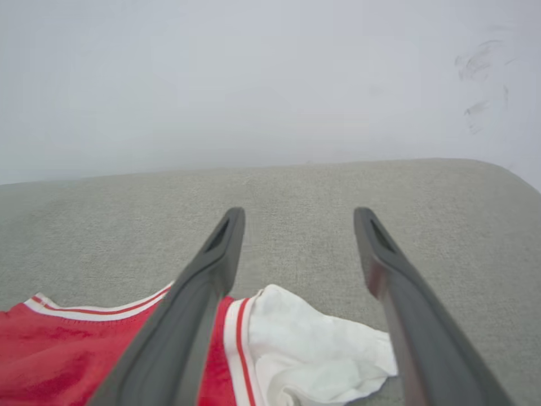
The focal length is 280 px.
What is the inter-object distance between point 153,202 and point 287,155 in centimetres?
33.2

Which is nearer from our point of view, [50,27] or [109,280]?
[109,280]

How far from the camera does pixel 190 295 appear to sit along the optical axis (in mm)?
74

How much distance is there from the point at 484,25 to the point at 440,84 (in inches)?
4.49

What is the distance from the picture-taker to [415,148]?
58.4cm

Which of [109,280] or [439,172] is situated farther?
[439,172]

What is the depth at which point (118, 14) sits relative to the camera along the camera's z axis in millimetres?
518

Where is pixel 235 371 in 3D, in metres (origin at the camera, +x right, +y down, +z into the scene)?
(-0.024, 0.119, 0.197)

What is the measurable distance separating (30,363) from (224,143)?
51.8cm

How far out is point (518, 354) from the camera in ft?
0.598

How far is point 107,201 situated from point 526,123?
80.0 centimetres

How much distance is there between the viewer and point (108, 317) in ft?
0.843

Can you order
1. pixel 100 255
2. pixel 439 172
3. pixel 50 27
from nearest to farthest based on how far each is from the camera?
pixel 100 255
pixel 439 172
pixel 50 27

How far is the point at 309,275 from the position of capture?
0.857 feet

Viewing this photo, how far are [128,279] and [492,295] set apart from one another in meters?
0.344

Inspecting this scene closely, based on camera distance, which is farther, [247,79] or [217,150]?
[217,150]

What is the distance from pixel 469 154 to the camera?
0.572 m

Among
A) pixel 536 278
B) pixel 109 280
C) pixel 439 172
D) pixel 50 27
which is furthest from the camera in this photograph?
pixel 50 27

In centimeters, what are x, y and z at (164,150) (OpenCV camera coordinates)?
(-25.1, -12.7, 68.0)

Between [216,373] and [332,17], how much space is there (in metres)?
0.543

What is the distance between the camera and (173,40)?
0.531m

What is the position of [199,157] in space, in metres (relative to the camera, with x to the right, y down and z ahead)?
(-0.168, -0.111, 0.677)

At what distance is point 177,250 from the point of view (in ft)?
1.029
